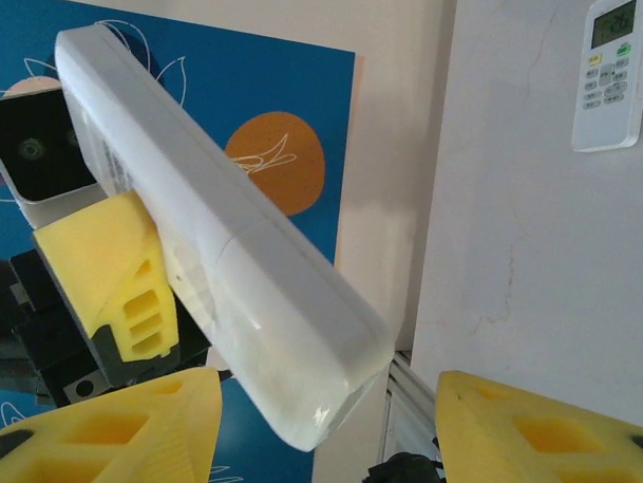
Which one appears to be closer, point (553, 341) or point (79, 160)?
point (79, 160)

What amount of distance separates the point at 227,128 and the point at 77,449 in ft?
1.971

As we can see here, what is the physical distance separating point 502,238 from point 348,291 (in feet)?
1.472

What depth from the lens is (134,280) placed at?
11.2 centimetres

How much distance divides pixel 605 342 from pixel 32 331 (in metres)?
0.400

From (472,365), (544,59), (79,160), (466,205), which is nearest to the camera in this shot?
(79,160)

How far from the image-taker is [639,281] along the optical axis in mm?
321

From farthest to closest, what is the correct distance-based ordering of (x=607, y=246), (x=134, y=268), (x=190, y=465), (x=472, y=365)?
1. (x=472, y=365)
2. (x=607, y=246)
3. (x=134, y=268)
4. (x=190, y=465)

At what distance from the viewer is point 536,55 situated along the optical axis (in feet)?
1.453

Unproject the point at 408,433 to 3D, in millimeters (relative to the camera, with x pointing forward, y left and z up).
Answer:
(668, -140, -311)

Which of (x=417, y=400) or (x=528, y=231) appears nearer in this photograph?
(x=528, y=231)

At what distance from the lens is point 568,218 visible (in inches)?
15.39

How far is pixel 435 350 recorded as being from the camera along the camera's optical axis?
60.9 centimetres

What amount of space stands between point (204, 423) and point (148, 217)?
0.054m

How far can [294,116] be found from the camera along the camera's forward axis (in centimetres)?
63.9

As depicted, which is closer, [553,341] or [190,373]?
[190,373]

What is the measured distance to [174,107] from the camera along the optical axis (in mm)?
103

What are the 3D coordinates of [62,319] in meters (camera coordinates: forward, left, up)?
(0.159, 0.099, -0.030)

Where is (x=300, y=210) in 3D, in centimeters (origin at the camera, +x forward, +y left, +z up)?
(66.0, 3.4, 4.9)

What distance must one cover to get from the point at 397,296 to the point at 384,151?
0.249m

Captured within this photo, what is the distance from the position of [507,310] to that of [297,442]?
42.6 cm

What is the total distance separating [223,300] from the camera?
0.091 meters

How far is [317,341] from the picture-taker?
0.248 feet
